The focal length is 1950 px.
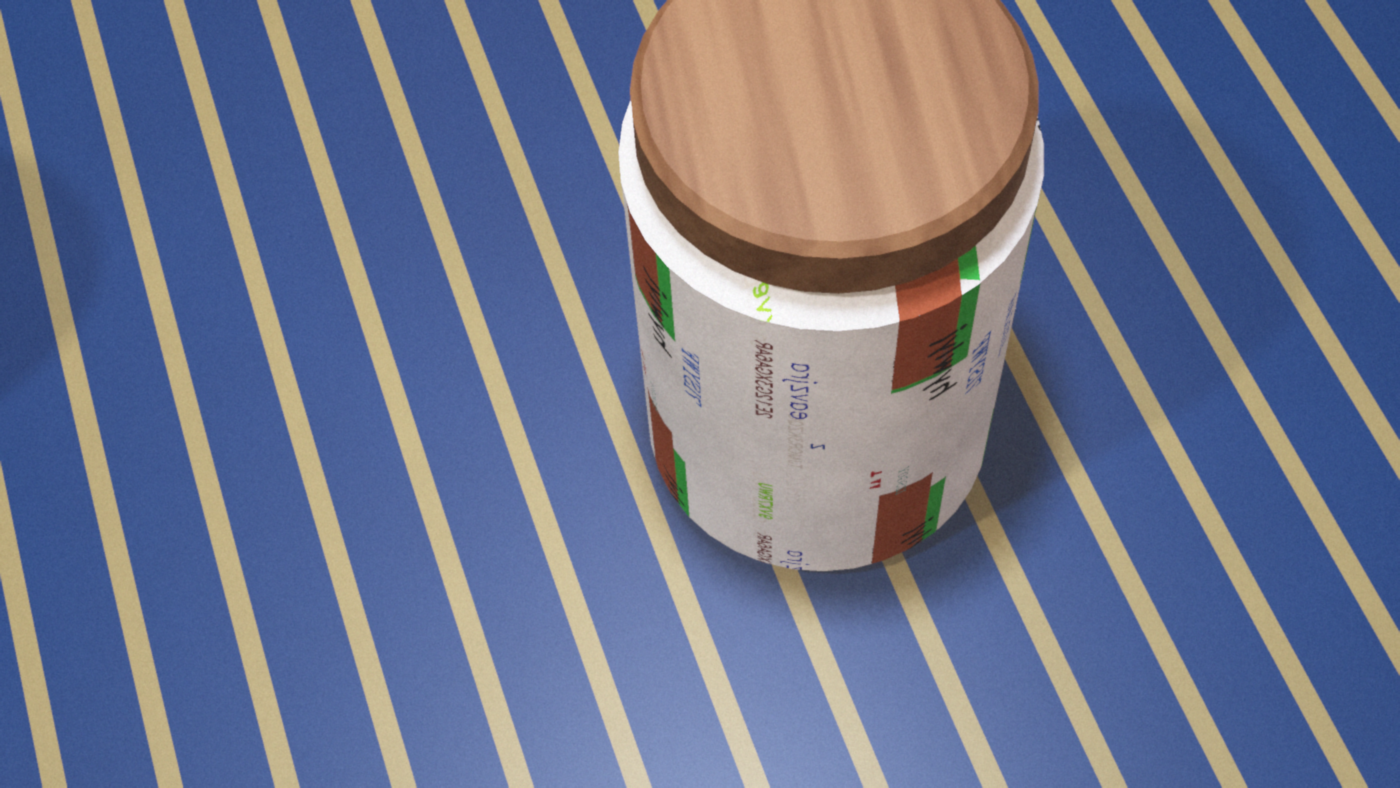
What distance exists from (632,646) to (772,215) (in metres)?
0.134

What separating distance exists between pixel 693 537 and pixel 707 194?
128 mm

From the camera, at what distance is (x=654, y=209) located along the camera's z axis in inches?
13.59

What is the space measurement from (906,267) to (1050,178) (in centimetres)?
16.5

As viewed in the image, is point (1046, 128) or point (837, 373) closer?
point (837, 373)

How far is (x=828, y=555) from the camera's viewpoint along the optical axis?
41.8 cm

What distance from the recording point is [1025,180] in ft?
1.136

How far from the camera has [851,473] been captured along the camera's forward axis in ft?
1.262

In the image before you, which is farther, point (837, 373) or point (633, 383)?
point (633, 383)

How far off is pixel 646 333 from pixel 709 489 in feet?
0.141

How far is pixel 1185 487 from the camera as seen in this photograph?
0.439 meters

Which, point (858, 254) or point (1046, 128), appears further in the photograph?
point (1046, 128)

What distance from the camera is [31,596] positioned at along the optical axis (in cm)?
43.4

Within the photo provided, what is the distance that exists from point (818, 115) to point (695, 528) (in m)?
0.132

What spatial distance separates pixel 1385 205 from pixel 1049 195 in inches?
3.19

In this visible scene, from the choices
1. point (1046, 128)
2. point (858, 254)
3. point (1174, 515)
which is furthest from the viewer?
point (1046, 128)

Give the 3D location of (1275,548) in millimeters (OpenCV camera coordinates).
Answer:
(127, 34, 431)

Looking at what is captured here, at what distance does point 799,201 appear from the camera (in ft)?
1.066

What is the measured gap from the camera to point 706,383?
1.210ft

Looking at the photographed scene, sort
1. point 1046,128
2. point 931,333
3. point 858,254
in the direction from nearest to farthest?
point 858,254
point 931,333
point 1046,128

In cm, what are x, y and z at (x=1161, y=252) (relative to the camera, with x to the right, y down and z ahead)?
(11.1, -3.4, 46.9)

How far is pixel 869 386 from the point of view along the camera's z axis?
1.162 feet

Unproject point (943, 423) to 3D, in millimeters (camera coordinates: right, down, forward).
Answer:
(48, 6, 381)
